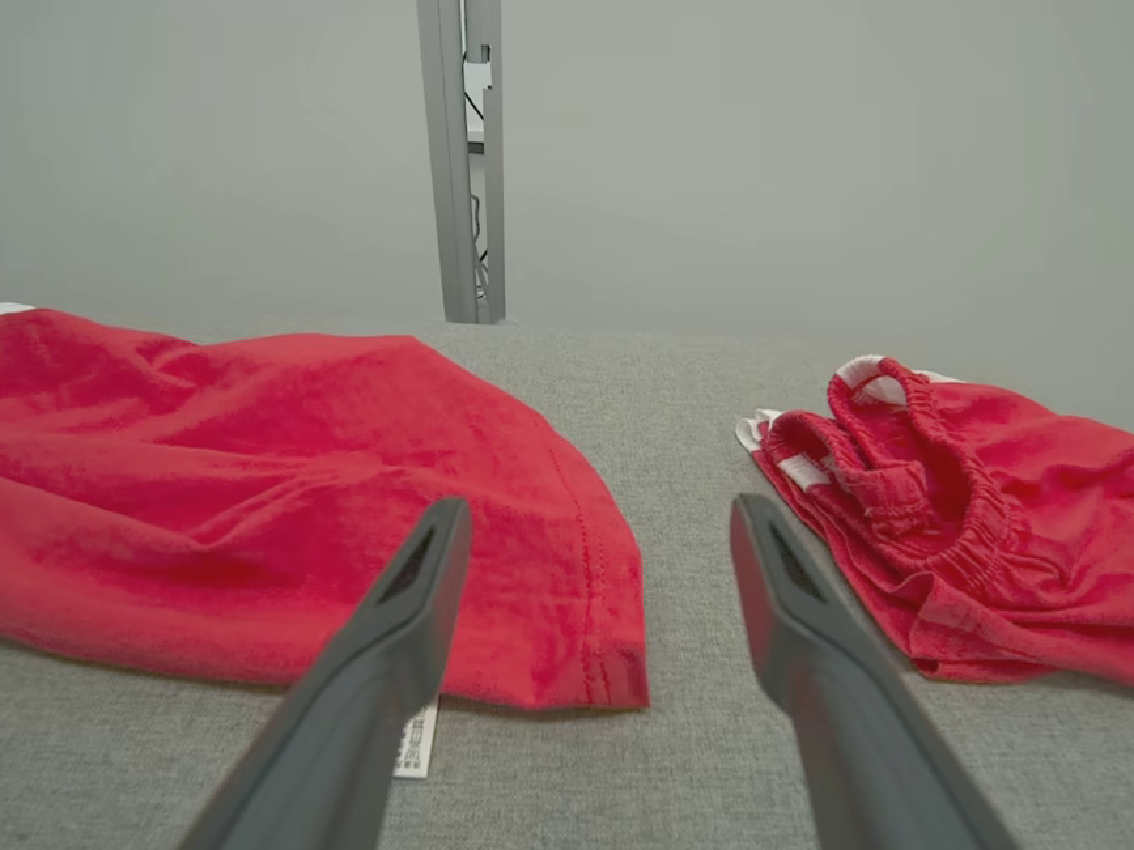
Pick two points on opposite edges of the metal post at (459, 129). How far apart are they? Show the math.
Physical size ≈ 7.1 cm
Edge pixels: (427, 130), (501, 128)
Size in pixels = sqrt((501 - 427)^2 + (130 - 128)^2) = 74 px
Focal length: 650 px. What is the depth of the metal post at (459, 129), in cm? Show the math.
Distance from the camera = focal length * physical size / size in pixels = 650 * 7.1 / 74 = 62.4 cm
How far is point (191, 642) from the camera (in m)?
0.180
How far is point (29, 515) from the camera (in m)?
0.190
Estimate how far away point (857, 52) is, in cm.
57.9
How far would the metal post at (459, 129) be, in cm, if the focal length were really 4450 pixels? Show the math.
Distance from the camera = focal length * physical size / size in pixels = 4450 * 7.1 / 74 = 427.0 cm
